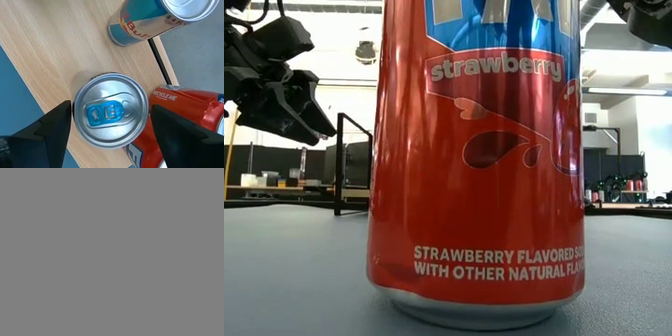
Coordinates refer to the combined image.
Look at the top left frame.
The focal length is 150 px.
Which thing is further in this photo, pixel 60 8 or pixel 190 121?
pixel 60 8

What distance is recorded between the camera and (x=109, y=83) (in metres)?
0.10

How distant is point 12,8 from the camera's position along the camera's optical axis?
18.8 cm

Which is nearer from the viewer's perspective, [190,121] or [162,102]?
[190,121]

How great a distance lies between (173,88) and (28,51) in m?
0.21

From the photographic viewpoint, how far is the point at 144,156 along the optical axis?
147 millimetres

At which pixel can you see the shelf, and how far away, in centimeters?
(46,61), 20.7 centimeters

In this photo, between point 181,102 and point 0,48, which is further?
point 0,48

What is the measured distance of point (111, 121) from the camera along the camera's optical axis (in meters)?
0.10

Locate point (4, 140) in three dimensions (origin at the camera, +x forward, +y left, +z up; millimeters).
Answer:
(35, 27, -14)

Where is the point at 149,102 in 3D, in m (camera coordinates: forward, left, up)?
(0.242, -0.058, -0.028)

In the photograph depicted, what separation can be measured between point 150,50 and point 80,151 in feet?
0.64

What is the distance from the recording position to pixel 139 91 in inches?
4.21

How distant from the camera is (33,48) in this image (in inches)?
7.90

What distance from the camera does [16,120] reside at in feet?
0.80

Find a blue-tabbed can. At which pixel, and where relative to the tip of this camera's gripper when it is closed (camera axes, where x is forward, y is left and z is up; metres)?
[110,114], offset (-0.010, 0.002, -0.001)

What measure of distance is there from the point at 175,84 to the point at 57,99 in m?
0.20

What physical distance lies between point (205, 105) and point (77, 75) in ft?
0.53

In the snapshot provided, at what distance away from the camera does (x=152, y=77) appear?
25.0 cm
